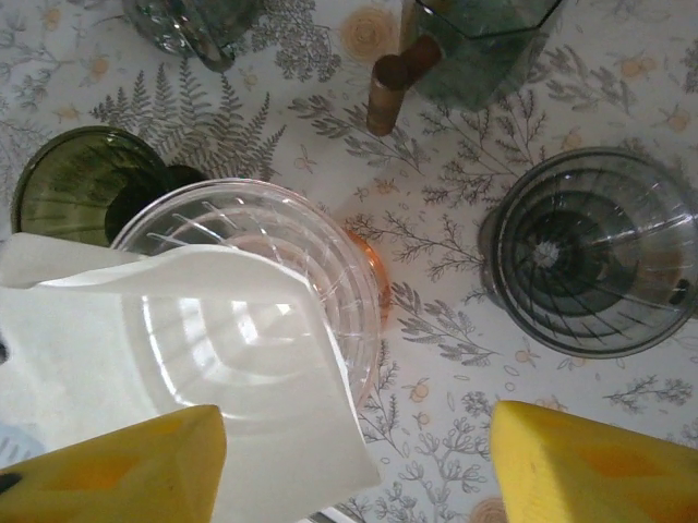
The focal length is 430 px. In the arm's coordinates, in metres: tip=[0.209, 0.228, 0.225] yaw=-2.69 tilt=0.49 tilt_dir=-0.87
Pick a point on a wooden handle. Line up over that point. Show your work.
Wooden handle: pixel (393, 76)
Where the gripper would land: (392, 320)
Offset right in the picture ≈ 0.007 m
Offset up in the picture ≈ 0.131 m
Picture right, in the arm's axes = (cos(yaw), sin(yaw)) = (cos(-2.69), sin(-2.69)) = (-0.900, -0.436)
Picture up, in the arm's axes = (-sin(yaw), cos(yaw)) = (0.436, -0.900)
Move = offset right × picture right + offset up × picture up = 0.007 × (-0.900, -0.436) + 0.131 × (0.436, -0.900) = (0.051, -0.121) m
Target = tip + move = (0.209, 0.228) + (0.051, -0.121) = (0.260, 0.107) m
Length of the move = √(0.051² + (-0.121)²) = 0.131 m
Lined up already (within 0.02 m)? 0.131 ≥ 0.02, so no
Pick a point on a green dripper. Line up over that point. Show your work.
Green dripper: pixel (76, 197)
Where the gripper would land: (392, 320)
Offset right in the picture ≈ -0.200 m
Offset up in the picture ≈ 0.087 m
Picture right, in the arm's axes = (cos(yaw), sin(yaw)) = (cos(-2.69), sin(-2.69)) = (-0.900, -0.436)
Picture up, in the arm's axes = (-sin(yaw), cos(yaw)) = (0.436, -0.900)
Move = offset right × picture right + offset up × picture up = -0.200 × (-0.900, -0.436) + 0.087 × (0.436, -0.900) = (0.218, 0.009) m
Target = tip + move = (0.209, 0.228) + (0.218, 0.009) = (0.427, 0.237) m
Length of the move = √(0.218² + 0.009²) = 0.218 m
Lined up already (within 0.02 m)? 0.218 ≥ 0.02, so no
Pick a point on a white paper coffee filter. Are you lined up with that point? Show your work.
White paper coffee filter: pixel (163, 350)
Where the gripper would land: (392, 320)
Offset right in the picture ≈ -0.085 m
Offset up in the picture ≈ 0.004 m
Picture right, in the arm's axes = (cos(yaw), sin(yaw)) = (cos(-2.69), sin(-2.69)) = (-0.900, -0.436)
Picture up, in the arm's axes = (-sin(yaw), cos(yaw)) = (0.436, -0.900)
Move = offset right × picture right + offset up × picture up = -0.085 × (-0.900, -0.436) + 0.004 × (0.436, -0.900) = (0.078, 0.033) m
Target = tip + move = (0.209, 0.228) + (0.078, 0.033) = (0.287, 0.261) m
Length of the move = √(0.078² + 0.033²) = 0.085 m
Lined up (within 0.02 m)? 0.085 ≥ 0.02, so no
